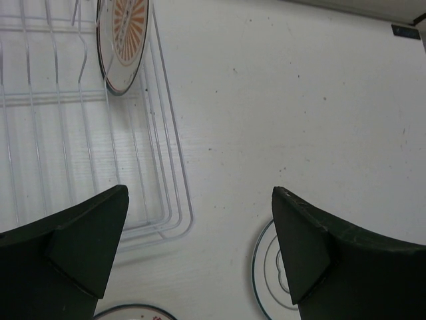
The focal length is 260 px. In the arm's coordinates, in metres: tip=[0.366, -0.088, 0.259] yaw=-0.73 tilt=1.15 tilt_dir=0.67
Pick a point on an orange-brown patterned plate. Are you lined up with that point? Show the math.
Orange-brown patterned plate: at (124, 41)
Going straight down, the gripper lands at: (142, 210)
Offset right in the picture ≈ -0.047 m
Offset up in the picture ≈ 0.208 m
Picture right, in the arm's axes = (cos(yaw), sin(yaw)) = (cos(-0.73), sin(-0.73)) = (0.745, -0.667)
Picture up, in the arm's axes = (-sin(yaw), cos(yaw)) = (0.667, 0.745)
Move = offset right · picture right + offset up · picture up = -0.047 · (0.745, -0.667) + 0.208 · (0.667, 0.745) = (0.104, 0.186) m
New position = tip + move = (0.366, -0.088) + (0.104, 0.186) = (0.470, 0.098) m
Distance to move = √(0.104² + 0.186²) = 0.213 m
Lined up (within 0.02 m)? 0.213 ≥ 0.02, so no
